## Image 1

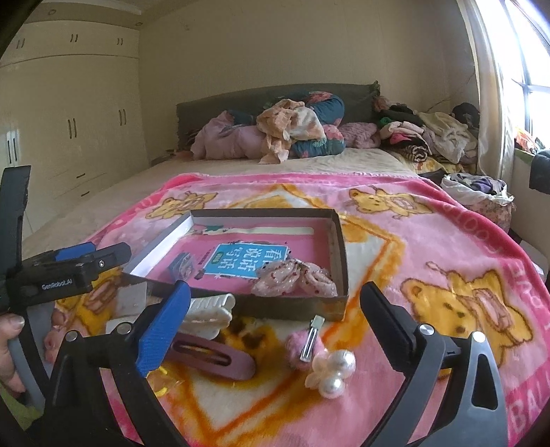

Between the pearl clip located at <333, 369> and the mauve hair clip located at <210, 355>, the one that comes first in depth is the pearl clip.
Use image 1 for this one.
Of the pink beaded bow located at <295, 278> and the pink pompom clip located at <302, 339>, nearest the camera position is the pink pompom clip.
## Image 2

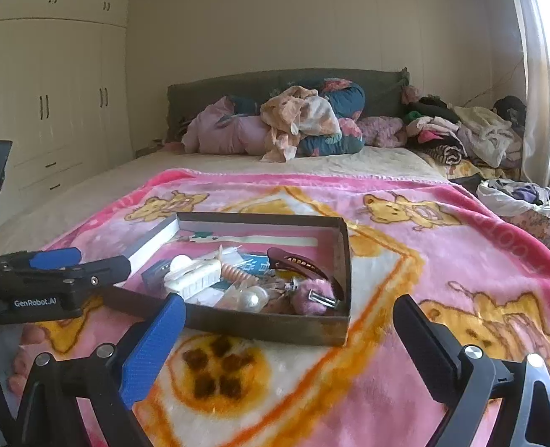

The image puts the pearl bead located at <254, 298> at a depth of 0.232 meters.
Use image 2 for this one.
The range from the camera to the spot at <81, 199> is 0.845 meters.
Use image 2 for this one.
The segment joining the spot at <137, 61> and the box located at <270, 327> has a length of 3.198 meters.
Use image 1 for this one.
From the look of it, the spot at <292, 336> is 0.168 meters from the camera.
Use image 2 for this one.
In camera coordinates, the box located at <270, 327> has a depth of 0.217 meters.
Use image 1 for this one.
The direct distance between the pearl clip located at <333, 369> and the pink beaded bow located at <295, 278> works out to 0.099 meters.
